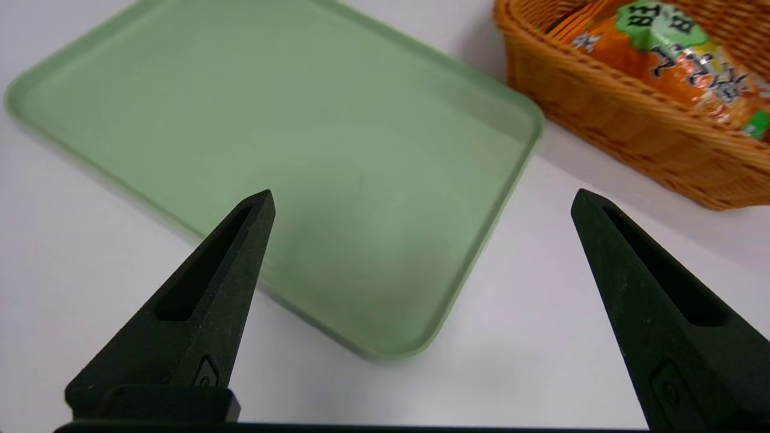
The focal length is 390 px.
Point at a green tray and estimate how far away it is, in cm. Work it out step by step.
Location: (223, 100)
Endpoints: (86, 34), (483, 244)
Size in pixels = √((483 − 86)² + (244 − 34)²) = 449 px
True size ≈ 38.3 cm
Depth = focal length × true size ÷ size in pixels = 390 × 38.3 ÷ 449 = 33.3 cm
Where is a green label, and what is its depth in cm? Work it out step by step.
Location: (656, 24)
Endpoints: (617, 20), (706, 37)
Size in pixels = √((706 − 617)² + (37 − 20)²) = 91 px
True size ≈ 6.9 cm
Depth = focal length × true size ÷ size in pixels = 390 × 6.9 ÷ 91 = 29.6 cm
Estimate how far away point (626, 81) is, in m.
0.270
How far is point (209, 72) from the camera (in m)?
0.345
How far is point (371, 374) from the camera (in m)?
0.252
